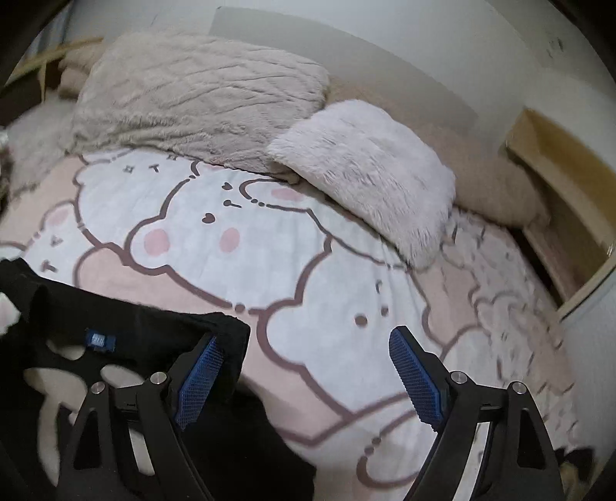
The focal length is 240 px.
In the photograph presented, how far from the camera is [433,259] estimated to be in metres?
0.307

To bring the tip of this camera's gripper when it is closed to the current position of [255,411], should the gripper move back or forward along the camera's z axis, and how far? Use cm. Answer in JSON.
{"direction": "forward", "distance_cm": 4.8}

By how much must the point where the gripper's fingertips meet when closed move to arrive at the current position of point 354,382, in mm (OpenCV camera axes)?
(43, 83, 85)

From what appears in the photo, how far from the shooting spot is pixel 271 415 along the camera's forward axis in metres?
0.189

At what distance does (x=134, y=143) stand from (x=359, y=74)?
0.544 m

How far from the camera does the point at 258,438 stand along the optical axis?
163 millimetres

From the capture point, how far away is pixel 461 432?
0.046 m

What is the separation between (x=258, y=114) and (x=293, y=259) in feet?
1.127

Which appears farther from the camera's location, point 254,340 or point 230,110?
point 230,110

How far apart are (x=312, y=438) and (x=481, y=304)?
28.5 cm

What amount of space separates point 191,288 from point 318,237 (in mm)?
169

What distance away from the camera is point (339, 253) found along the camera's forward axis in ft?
0.969

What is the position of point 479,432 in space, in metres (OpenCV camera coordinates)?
(0.208, 0.208, 0.180)

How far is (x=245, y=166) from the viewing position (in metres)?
0.366

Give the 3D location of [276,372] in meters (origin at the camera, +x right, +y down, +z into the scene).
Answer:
(-0.033, 0.106, 0.213)

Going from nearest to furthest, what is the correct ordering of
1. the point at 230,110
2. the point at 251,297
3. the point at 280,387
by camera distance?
the point at 280,387 < the point at 251,297 < the point at 230,110

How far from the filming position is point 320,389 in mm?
209

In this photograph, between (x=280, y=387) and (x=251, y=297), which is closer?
(x=280, y=387)

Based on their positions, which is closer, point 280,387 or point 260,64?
point 280,387

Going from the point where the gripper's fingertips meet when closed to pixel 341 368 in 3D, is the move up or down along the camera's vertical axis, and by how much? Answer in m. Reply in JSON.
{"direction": "down", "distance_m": 0.068}

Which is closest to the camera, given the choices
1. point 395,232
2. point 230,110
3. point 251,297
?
point 251,297

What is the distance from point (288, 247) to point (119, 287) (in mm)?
229

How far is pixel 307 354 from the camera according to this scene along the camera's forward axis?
0.742 ft

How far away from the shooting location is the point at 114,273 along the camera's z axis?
23.6 centimetres

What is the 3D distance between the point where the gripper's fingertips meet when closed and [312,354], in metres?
0.112

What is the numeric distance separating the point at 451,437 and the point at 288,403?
184 mm

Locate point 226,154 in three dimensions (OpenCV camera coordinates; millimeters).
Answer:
(-152, -198, 380)
